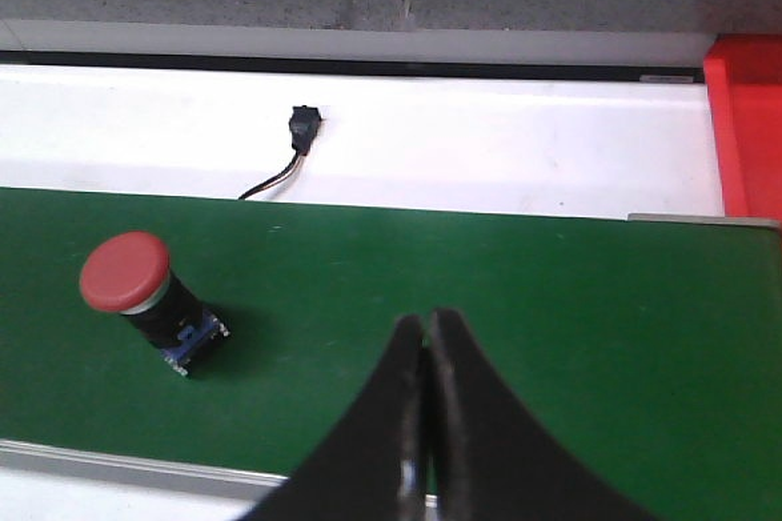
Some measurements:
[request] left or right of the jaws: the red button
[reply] Left, that's it.
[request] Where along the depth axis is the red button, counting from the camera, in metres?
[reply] 0.27 metres or so.
